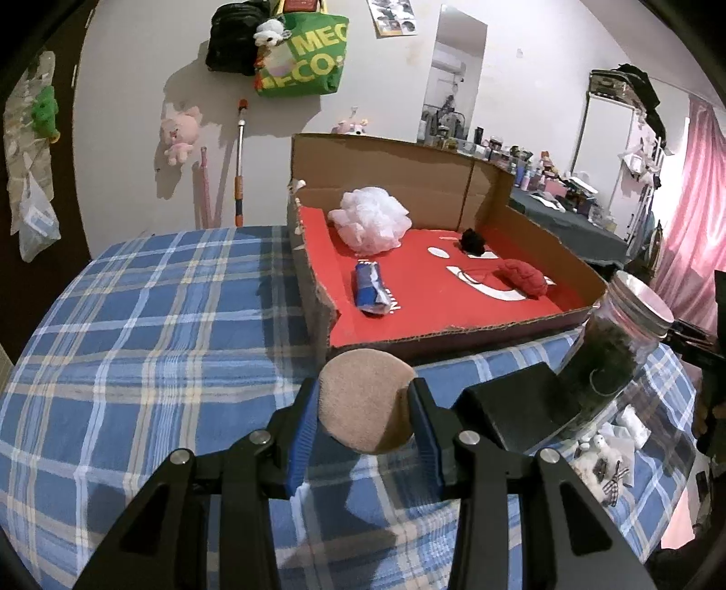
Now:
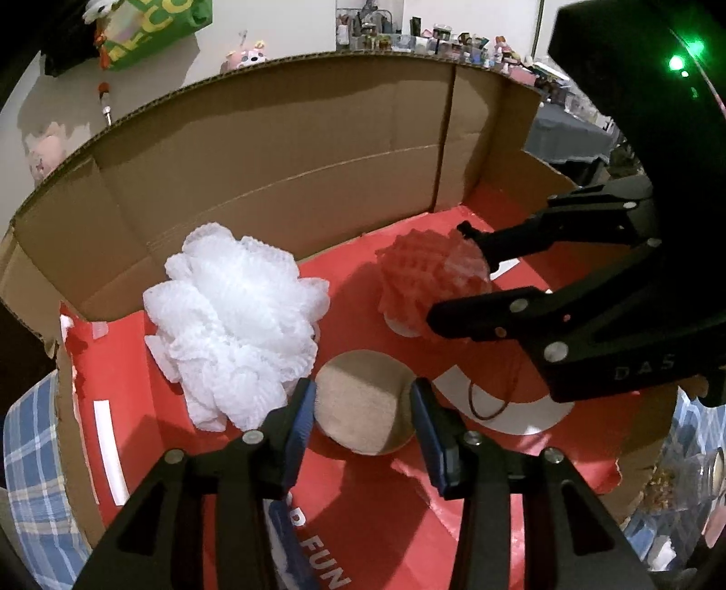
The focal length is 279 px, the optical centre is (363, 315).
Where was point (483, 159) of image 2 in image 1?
[486, 211]
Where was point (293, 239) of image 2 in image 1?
hidden
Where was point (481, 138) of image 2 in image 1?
[485, 198]
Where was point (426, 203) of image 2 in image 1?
[454, 224]
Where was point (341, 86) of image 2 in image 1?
[429, 159]
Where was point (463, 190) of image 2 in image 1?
[474, 226]
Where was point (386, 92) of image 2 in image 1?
[444, 166]
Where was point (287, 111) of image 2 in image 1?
[410, 162]
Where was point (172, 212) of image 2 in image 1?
[360, 177]
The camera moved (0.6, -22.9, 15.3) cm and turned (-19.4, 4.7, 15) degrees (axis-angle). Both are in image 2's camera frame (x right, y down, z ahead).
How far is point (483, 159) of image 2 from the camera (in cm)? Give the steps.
Same point in image 1: (486, 211)
Lens distortion: too large to triangulate
Depth ≈ 20.8 cm
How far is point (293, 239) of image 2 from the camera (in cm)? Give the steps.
Same point in image 1: hidden, so can't triangulate
Depth ≈ 17.8 cm
